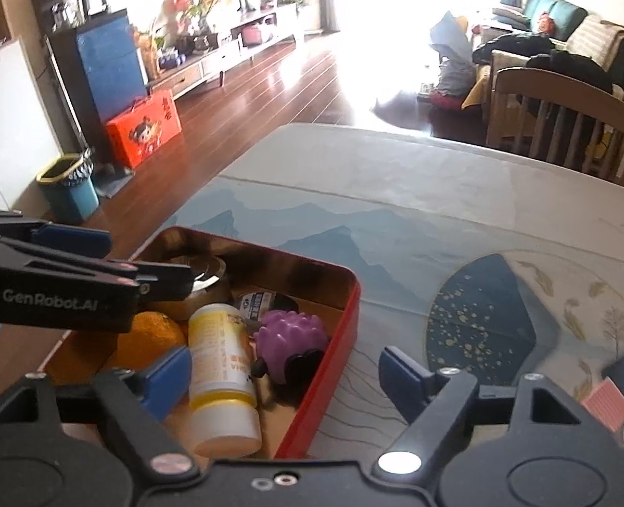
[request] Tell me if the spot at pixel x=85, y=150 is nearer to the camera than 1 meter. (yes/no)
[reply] no
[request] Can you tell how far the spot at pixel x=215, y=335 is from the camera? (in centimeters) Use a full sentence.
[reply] Relative to the camera, the spot at pixel x=215, y=335 sits at a depth of 25.4 centimeters.
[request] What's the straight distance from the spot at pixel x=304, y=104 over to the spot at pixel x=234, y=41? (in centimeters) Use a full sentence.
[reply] The spot at pixel x=304, y=104 and the spot at pixel x=234, y=41 sit about 105.1 centimeters from each other.
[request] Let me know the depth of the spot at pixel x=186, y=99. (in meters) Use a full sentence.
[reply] The spot at pixel x=186, y=99 has a depth from the camera of 2.761 meters.
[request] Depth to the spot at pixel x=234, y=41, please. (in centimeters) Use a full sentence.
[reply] The spot at pixel x=234, y=41 is at a depth of 291.6 centimeters.
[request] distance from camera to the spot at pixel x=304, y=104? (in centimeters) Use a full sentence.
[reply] From where the picture was taken, the spot at pixel x=304, y=104 is about 255.4 centimeters away.
